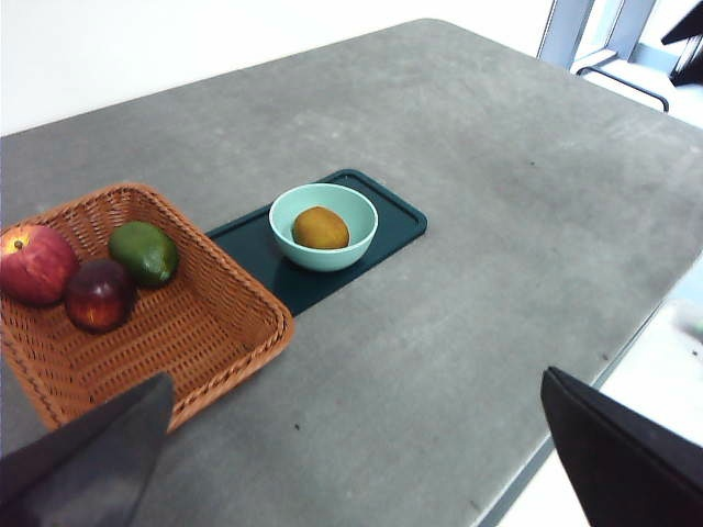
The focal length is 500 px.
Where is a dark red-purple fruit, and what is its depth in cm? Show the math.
Position in the image: (100, 294)
Opposite edges: (80, 328), (119, 264)
Apparent span = sqrt((119 - 80)^2 + (328 - 264)^2) = 75 px
Actual span ≈ 6.6 cm
Depth = focal length * actual span / apparent span = 500 * 6.6 / 75 = 44.0 cm
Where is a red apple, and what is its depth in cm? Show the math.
Position in the image: (35, 265)
Opposite edges: (39, 225), (39, 307)
Apparent span = 307 - 225 = 82 px
Actual span ≈ 7.8 cm
Depth = focal length * actual span / apparent span = 500 * 7.8 / 82 = 47.6 cm
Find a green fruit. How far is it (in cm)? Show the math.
Position in the image: (144, 250)
Opposite edges: (121, 225), (169, 278)
Apparent span = sqrt((169 - 121)^2 + (278 - 225)^2) = 72 px
Actual span ≈ 7.5 cm
Depth = focal length * actual span / apparent span = 500 * 7.5 / 72 = 52.1 cm
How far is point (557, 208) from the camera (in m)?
0.698
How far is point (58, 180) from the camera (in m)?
0.653
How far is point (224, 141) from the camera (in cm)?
75.5
